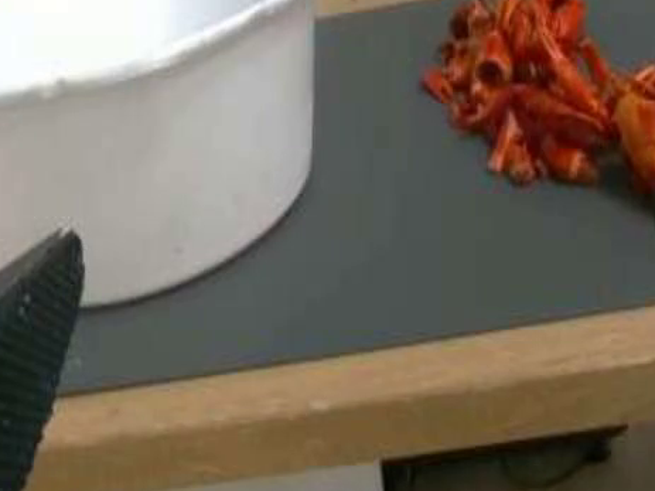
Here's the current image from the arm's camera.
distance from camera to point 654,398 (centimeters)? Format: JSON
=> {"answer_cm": 23.9}
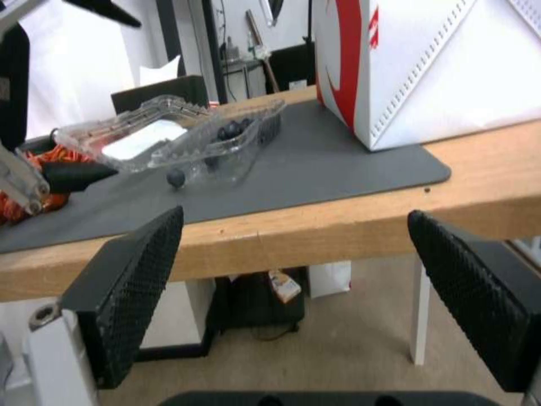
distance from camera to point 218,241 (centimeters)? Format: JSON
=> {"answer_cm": 17.9}
